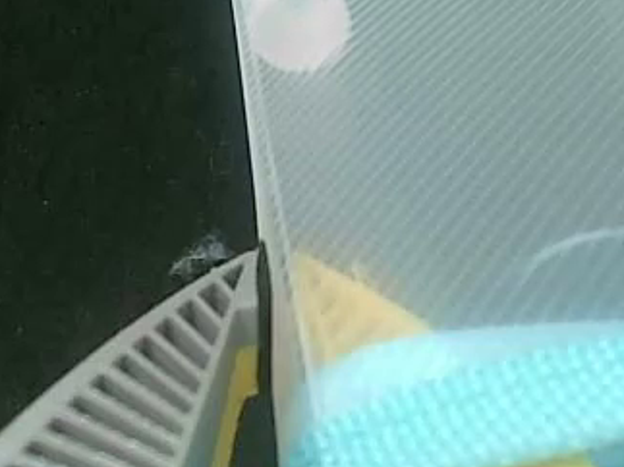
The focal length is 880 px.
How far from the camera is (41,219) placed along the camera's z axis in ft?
0.82

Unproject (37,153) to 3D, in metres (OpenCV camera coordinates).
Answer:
(-0.076, -0.023, 0.249)

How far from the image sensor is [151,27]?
24.9cm

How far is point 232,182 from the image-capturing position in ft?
0.82

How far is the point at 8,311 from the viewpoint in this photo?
250mm

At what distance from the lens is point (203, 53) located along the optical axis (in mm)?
250

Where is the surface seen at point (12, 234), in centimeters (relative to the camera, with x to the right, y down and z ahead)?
(-8.2, 0.0, 24.9)

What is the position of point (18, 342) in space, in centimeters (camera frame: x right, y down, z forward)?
(-8.0, 2.9, 25.0)

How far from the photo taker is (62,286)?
250 mm

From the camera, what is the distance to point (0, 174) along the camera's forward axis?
0.25 meters

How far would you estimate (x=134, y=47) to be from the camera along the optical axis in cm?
24.9

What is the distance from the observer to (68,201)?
0.819ft
